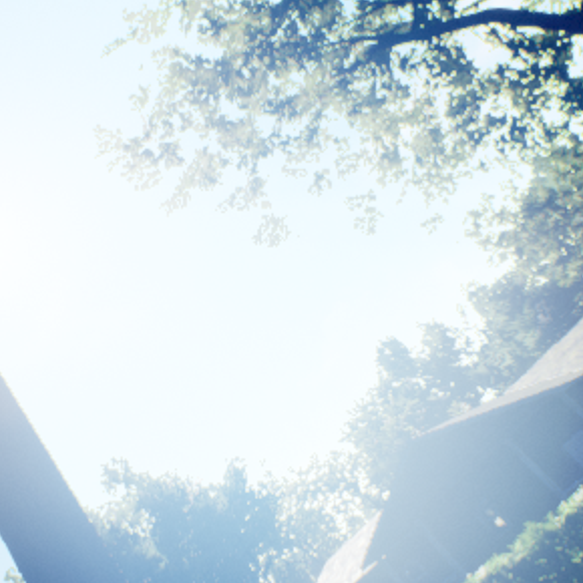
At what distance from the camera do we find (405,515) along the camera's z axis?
25.4m

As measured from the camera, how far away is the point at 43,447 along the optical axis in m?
1.68

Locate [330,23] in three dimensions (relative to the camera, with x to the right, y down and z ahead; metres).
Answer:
(1.00, -7.83, 20.11)

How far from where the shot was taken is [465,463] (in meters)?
23.9

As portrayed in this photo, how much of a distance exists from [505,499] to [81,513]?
2955 centimetres

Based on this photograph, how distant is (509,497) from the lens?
92.2 feet

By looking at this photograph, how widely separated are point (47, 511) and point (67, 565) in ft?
0.49

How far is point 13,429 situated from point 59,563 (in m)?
0.40

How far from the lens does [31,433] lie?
5.52 ft

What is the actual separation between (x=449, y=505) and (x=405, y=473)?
227 inches

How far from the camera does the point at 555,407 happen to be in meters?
27.0

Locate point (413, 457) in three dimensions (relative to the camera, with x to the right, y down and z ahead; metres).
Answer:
(4.56, 6.57, 25.11)

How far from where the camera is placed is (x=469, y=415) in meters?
24.8

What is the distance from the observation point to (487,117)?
2180 centimetres

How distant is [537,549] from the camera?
13.9m

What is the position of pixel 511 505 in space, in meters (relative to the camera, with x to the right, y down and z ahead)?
(9.26, 9.35, 28.04)
